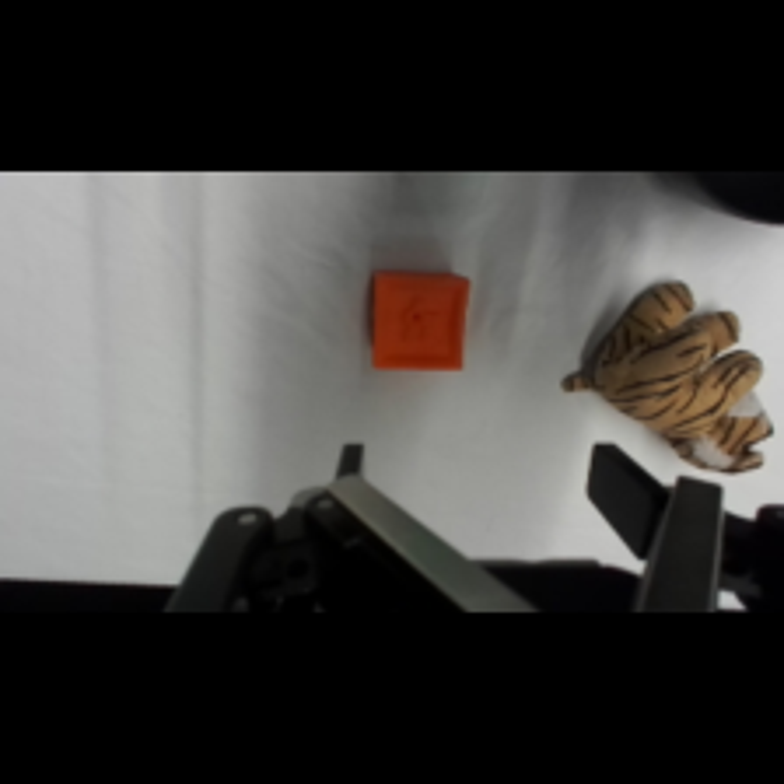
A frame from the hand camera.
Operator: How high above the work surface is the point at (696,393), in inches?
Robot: 2.4 inches
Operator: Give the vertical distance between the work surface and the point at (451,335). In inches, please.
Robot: 2.1 inches
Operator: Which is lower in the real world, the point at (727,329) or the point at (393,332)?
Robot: the point at (727,329)
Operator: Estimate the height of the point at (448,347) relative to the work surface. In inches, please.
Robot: 2.0 inches
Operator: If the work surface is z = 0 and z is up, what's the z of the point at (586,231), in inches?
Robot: 0.0 inches
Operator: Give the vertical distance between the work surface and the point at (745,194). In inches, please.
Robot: 1.1 inches
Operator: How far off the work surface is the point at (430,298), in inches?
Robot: 2.1 inches
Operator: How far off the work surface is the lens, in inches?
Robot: 11.9 inches
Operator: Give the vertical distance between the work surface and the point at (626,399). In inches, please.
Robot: 1.7 inches
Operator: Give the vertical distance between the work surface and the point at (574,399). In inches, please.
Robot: 0.0 inches
